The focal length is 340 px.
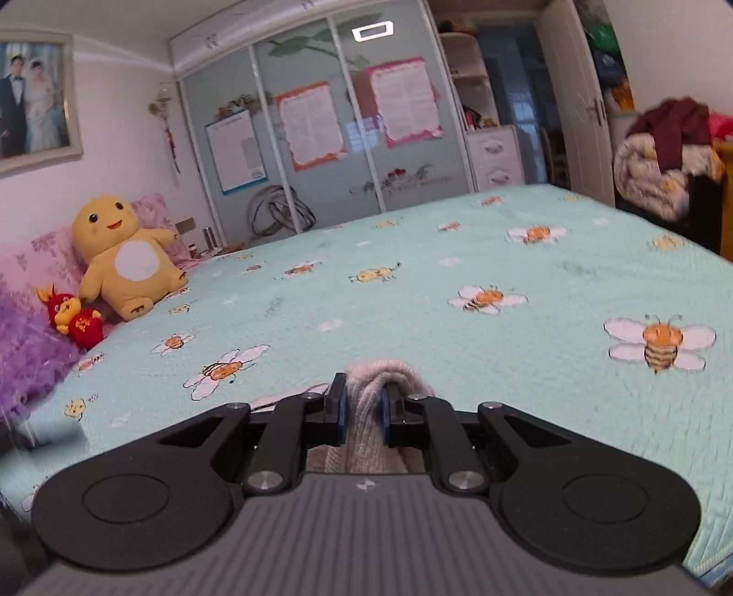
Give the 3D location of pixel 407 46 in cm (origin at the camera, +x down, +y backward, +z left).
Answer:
(-177.8, -191.5, -27.4)

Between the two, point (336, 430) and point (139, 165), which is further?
point (139, 165)

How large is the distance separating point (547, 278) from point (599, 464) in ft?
2.139

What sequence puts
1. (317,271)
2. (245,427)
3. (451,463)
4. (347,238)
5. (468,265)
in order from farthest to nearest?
(347,238) → (317,271) → (468,265) → (245,427) → (451,463)

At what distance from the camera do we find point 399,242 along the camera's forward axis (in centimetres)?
109.7

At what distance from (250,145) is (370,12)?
1.364 meters

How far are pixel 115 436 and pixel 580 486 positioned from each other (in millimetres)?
706

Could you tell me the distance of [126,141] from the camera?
1.603 metres

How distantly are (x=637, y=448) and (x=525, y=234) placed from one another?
2.407 ft

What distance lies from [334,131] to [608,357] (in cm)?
234.1

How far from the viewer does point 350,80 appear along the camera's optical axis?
6.766 feet

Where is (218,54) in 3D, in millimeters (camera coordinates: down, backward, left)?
(-1923, -1981, 1172)

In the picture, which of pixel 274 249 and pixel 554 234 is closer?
pixel 554 234

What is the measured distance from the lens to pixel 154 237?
1366 millimetres

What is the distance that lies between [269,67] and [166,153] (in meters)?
0.983

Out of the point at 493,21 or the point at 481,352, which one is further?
the point at 493,21

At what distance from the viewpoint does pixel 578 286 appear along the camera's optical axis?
1.813 ft

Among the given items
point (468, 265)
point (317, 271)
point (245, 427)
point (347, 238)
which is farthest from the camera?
point (347, 238)

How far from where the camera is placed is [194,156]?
2.320 meters

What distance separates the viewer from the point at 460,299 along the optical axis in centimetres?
64.5

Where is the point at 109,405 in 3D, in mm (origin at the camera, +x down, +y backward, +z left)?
(237, -580, 582)

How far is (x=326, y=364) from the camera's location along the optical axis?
55.9 cm

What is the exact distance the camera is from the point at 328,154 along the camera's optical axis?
2.318 metres
